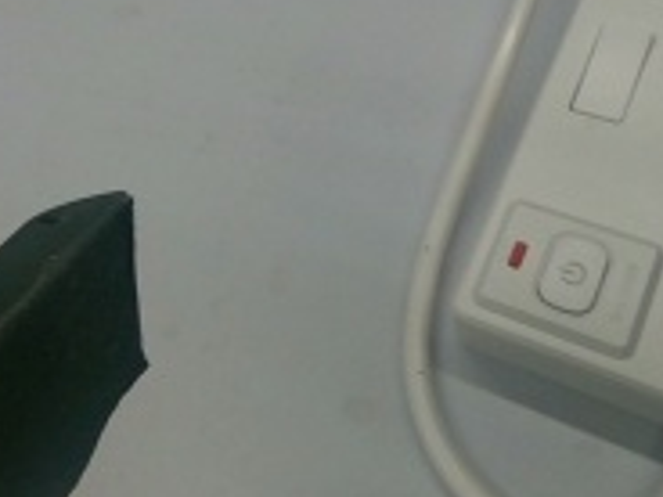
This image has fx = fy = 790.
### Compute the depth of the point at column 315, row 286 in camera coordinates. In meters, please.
~0.226 m.

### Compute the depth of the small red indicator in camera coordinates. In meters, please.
~0.187 m.

